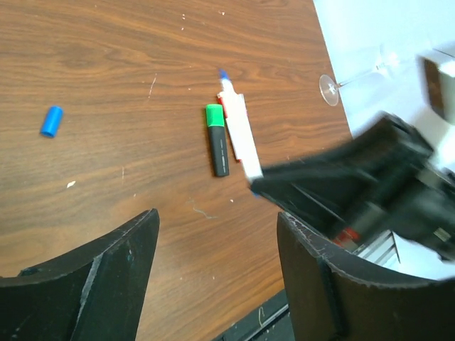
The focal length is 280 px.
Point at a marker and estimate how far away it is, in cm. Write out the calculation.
Location: (214, 110)
Edges: (213, 103), (221, 176)
Size in the image = √((221 - 213)² + (176 - 103)²) = 73 px
Physical size ≈ 10.7 cm
Depth = focal length × physical size / size in the image = 280 × 10.7 / 73 = 41.0 cm
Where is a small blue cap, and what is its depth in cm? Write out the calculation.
Location: (50, 128)
Edges: (46, 136), (58, 107)
Size in the image = √((58 - 46)² + (136 - 107)²) = 31 px
Physical size ≈ 3.3 cm
Depth = focal length × physical size / size in the image = 280 × 3.3 / 31 = 29.8 cm
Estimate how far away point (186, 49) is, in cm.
41.5
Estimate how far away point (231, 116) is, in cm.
43.6
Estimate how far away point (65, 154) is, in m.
0.28
